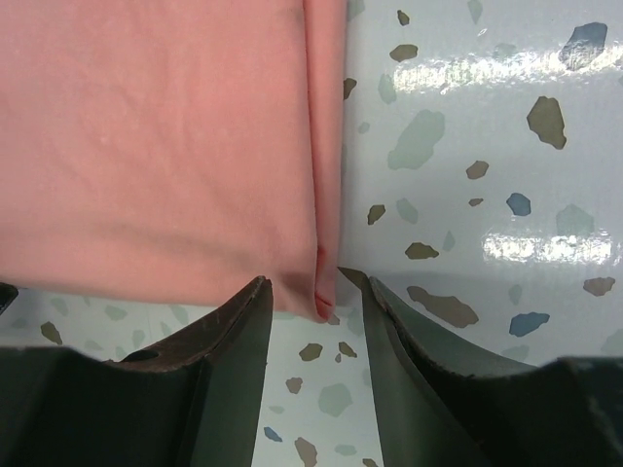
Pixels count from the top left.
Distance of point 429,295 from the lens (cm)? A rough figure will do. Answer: 17
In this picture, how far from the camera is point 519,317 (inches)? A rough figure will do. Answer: 6
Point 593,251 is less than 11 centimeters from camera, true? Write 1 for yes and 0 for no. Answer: 0
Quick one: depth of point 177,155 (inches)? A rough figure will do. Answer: 7
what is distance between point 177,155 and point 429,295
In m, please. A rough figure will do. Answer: 0.13
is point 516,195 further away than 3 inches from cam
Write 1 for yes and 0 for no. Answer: 1
